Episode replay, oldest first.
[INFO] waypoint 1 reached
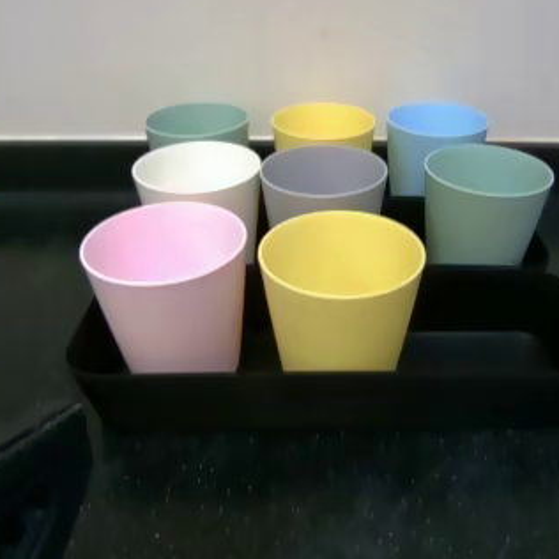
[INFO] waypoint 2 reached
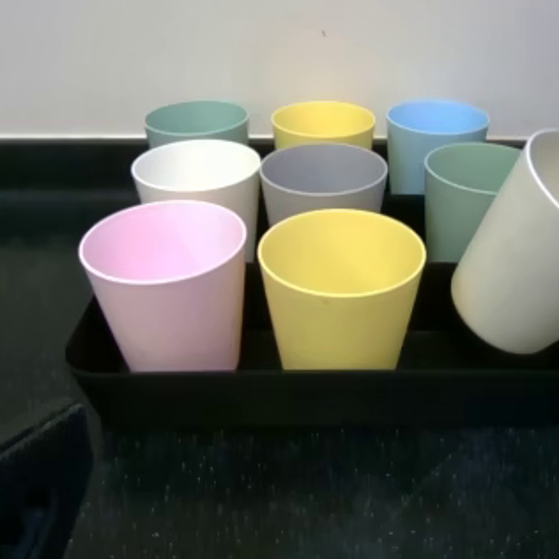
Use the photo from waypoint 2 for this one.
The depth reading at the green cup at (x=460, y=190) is 12.5 inches.
